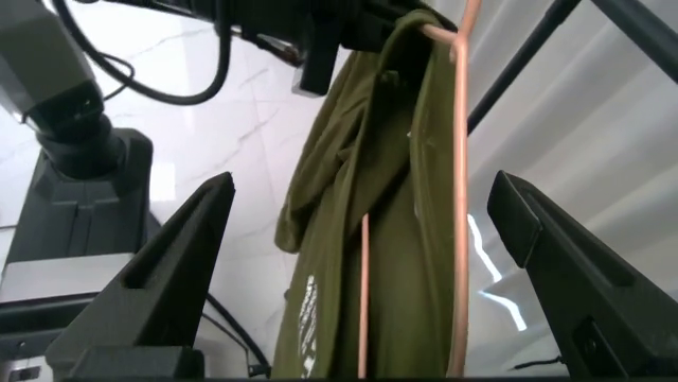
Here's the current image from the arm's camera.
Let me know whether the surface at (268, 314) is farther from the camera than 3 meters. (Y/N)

N.

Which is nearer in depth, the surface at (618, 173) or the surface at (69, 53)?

The surface at (69, 53).

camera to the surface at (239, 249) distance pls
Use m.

About 1.253 meters.

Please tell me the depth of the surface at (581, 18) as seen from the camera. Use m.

About 0.997 meters.

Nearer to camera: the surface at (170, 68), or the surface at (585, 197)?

The surface at (585, 197).

